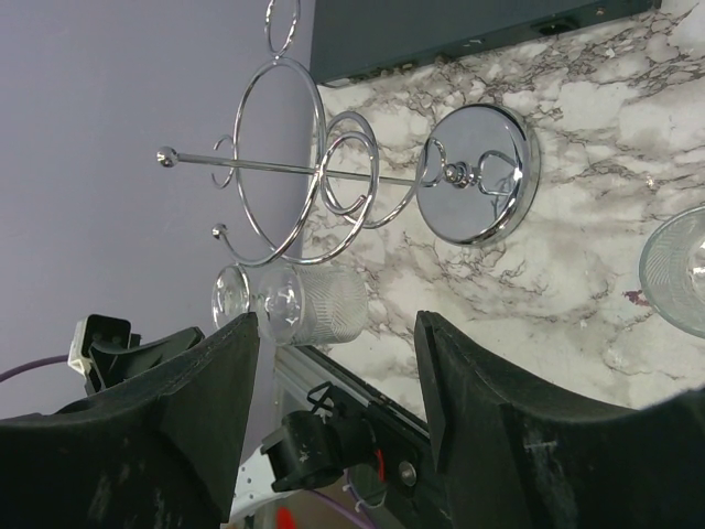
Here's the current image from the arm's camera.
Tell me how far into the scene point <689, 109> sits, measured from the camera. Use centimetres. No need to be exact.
31
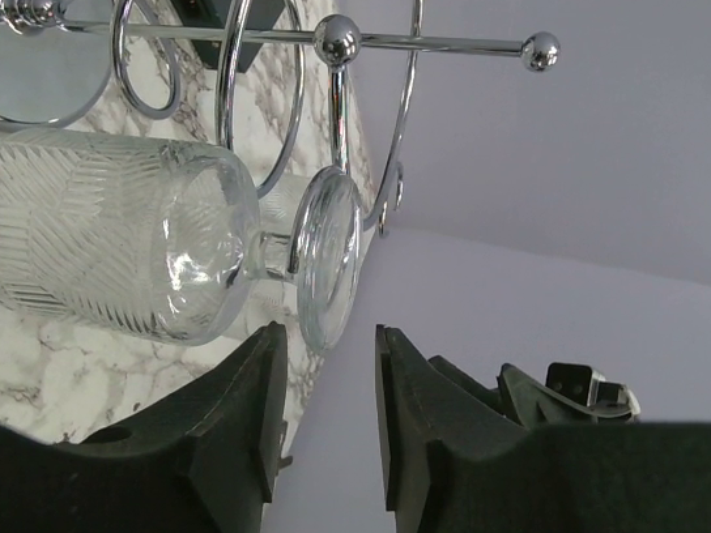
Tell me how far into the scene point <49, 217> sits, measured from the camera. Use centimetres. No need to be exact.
15
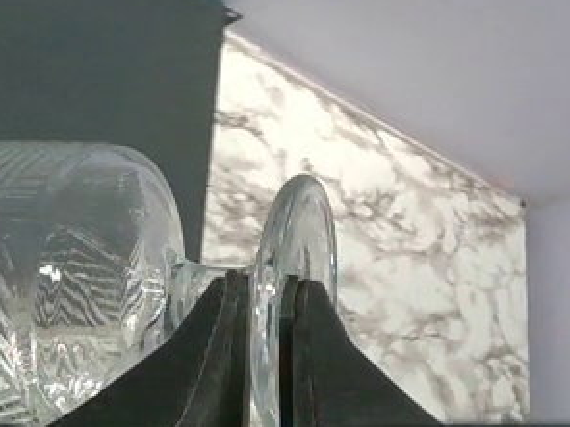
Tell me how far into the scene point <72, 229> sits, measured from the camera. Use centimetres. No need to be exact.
16
